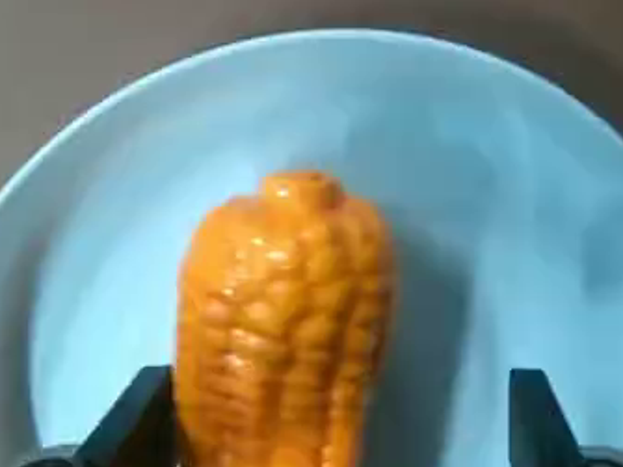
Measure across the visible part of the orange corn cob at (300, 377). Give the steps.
Real size: about 3.9 cm
Endpoints: (175, 370), (374, 382)
Size in pixels = sqrt((374 - 175)^2 + (382 - 370)^2) = 199 px
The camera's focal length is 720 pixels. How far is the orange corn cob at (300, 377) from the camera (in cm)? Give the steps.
Depth = focal length * real size / size in pixels = 720 * 3.9 / 199 = 14.1 cm
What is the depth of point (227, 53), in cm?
15.2
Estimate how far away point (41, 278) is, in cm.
16.3
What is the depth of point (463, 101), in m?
0.166
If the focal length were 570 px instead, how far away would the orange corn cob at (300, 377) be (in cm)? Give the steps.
Depth = focal length * real size / size in pixels = 570 * 3.9 / 199 = 11.2 cm
